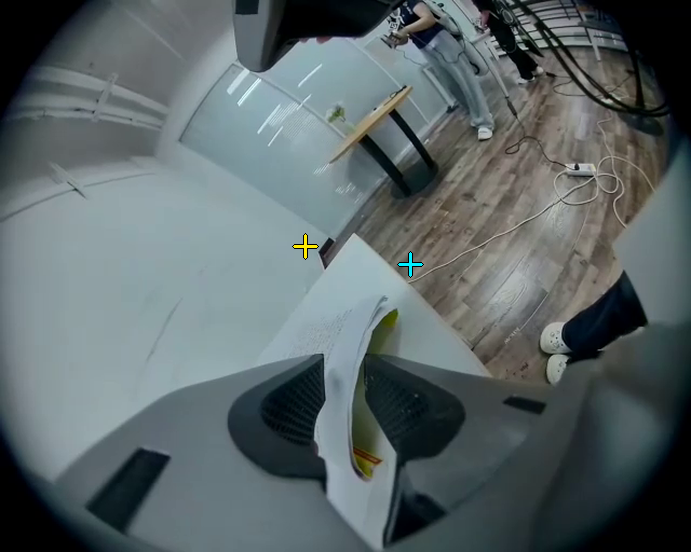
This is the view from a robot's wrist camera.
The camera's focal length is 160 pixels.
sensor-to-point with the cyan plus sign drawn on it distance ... 1168 mm.
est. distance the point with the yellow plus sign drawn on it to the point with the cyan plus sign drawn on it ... 1449 mm.
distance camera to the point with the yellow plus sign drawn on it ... 2143 mm.
